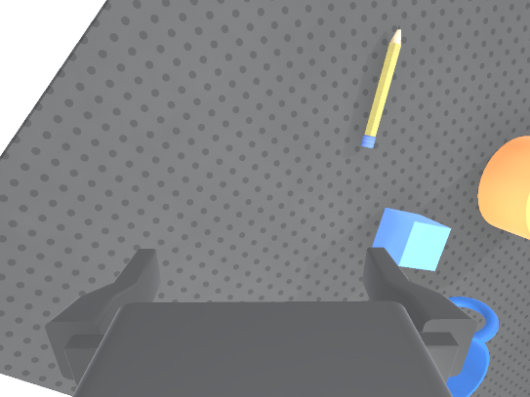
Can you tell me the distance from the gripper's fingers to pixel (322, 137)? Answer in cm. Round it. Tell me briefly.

Pixel (322, 137) sits 16 centimetres from the gripper's fingertips.

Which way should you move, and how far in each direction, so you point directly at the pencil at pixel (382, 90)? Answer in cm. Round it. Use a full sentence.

Lining up the fingers on the pencil at pixel (382, 90) means moving them 10 centimetres to the right and 5 centimetres up.

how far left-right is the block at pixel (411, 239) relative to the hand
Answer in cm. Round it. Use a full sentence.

The left/right gap between the gripper fingers and the block at pixel (411, 239) measures 12 centimetres to the right.

